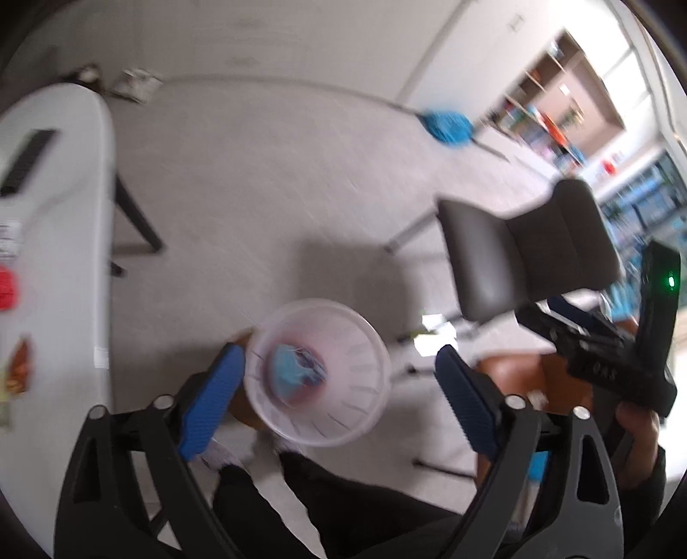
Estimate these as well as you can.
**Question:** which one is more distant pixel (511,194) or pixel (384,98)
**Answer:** Probably pixel (511,194).

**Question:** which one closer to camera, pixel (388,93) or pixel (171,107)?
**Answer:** It looks like pixel (171,107) is nearer.

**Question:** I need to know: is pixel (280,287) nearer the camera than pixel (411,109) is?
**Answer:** Yes

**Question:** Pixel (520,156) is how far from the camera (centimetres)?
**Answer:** It's 211 cm away.

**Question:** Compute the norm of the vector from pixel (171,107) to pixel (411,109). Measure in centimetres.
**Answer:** It comes to 175 cm.

